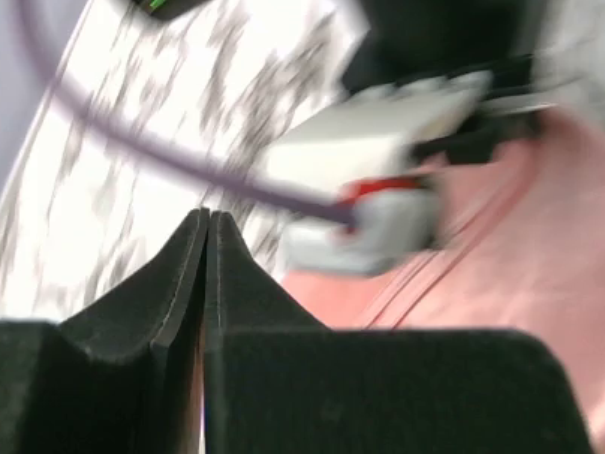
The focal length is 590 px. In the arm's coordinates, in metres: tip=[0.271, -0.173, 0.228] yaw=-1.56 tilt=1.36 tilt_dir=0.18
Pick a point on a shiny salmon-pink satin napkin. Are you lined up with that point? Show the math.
Shiny salmon-pink satin napkin: pixel (577, 249)
Spot straight below the gripper: (313, 261)
Error right in the image ≈ 0.052 m
Error up in the image ≈ 0.026 m
Image right, in the arm's axes = (cos(yaw), sin(yaw)) = (cos(-1.56), sin(-1.56)) = (0.011, -1.000)
Image up, in the arm's axes = (-sin(yaw), cos(yaw)) = (1.000, 0.011)
Move = error right * image right + error up * image up = 0.052 * (0.011, -1.000) + 0.026 * (1.000, 0.011) = (0.027, -0.052) m
New position = tip + move = (0.271, -0.173) + (0.027, -0.052) = (0.298, -0.225) m
Length of the move = sqrt(0.027^2 + (-0.052)^2) = 0.059 m
Lined up (within 0.02 m)? 0.059 >= 0.02, so no
